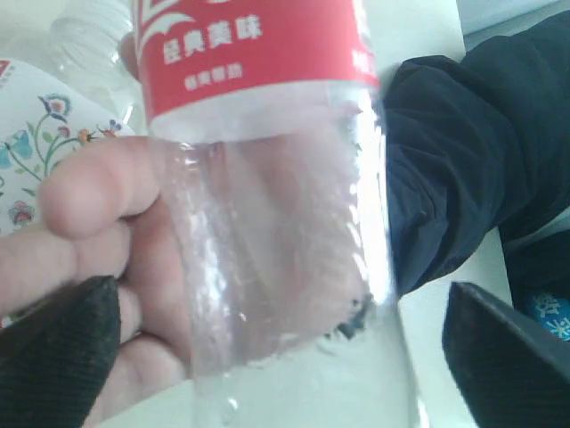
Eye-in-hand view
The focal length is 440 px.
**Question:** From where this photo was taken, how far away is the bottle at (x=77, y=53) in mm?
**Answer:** 230 millimeters.

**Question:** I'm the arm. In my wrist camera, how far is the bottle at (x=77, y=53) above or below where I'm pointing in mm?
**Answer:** Up: 60 millimeters.

